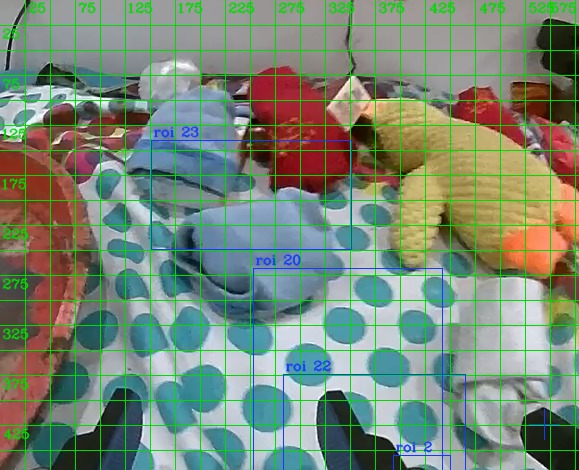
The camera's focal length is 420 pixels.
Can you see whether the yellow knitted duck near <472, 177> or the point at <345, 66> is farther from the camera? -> The point at <345, 66>
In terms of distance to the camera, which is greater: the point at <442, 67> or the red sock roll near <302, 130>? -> The point at <442, 67>
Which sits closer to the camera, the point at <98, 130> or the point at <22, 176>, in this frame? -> The point at <22, 176>
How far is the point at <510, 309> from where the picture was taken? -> Roughly 177 millimetres
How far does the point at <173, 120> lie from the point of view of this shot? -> Roughly 246 millimetres
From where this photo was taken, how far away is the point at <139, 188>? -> Roughly 275 millimetres
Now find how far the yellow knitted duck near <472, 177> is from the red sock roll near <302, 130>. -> Roughly 120 millimetres
